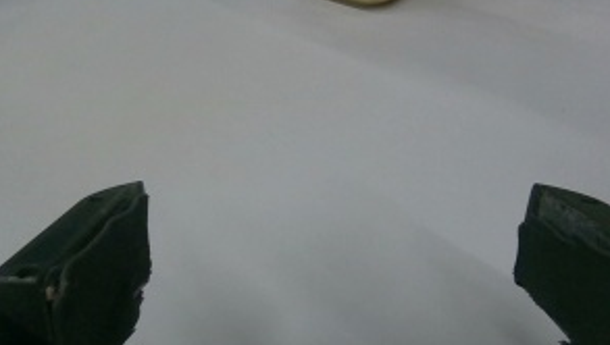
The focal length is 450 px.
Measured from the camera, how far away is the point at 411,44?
0.257 m

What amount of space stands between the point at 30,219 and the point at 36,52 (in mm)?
146

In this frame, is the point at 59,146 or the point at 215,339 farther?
the point at 59,146

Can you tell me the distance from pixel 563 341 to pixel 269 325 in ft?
0.286

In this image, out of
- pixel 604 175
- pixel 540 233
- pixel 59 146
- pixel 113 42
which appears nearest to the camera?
pixel 540 233

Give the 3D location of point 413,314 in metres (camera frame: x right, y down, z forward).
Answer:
(0.034, 0.045, 0.143)

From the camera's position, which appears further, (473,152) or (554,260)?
(473,152)

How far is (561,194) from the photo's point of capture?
84 millimetres

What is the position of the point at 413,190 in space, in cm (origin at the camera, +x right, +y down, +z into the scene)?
(4.2, 0.7, 18.1)

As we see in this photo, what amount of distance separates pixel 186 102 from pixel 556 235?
0.188 meters

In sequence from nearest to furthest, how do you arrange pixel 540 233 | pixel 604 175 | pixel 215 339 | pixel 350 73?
pixel 540 233
pixel 215 339
pixel 604 175
pixel 350 73

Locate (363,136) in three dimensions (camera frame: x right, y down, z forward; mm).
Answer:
(26, -16, 205)

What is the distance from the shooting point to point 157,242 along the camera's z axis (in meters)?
0.169

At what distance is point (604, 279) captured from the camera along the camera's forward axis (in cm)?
7.3

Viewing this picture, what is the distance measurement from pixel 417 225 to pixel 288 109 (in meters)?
0.089

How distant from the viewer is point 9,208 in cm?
18.5

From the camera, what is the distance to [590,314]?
0.076 metres

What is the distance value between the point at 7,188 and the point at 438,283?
0.183 metres

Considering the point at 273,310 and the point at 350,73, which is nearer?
the point at 273,310

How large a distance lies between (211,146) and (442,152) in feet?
0.333

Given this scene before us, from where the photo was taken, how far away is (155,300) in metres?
0.151

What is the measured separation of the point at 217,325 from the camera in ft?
0.472

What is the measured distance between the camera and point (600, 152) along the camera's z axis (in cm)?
18.9
